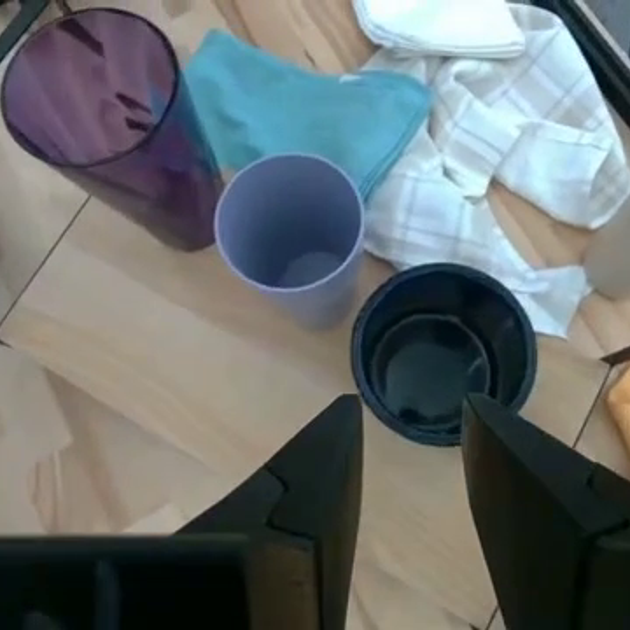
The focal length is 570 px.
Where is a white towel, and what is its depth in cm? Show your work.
Position in the image: (427, 28)
Opposite edges: (363, 28), (518, 28)
Apparent span = 518 - 363 = 155 px
Physical span ~ 13.2 cm
Depth = focal length * physical span / apparent span = 570 * 13.2 / 155 = 48.5 cm
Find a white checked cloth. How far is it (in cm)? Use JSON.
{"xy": [520, 130], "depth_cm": 47.4}
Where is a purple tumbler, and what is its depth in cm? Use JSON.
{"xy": [97, 104], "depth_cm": 32.9}
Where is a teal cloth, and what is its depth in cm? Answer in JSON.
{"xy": [275, 107], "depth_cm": 49.0}
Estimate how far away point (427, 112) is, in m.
0.446
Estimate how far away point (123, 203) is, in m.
0.323
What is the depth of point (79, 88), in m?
0.316
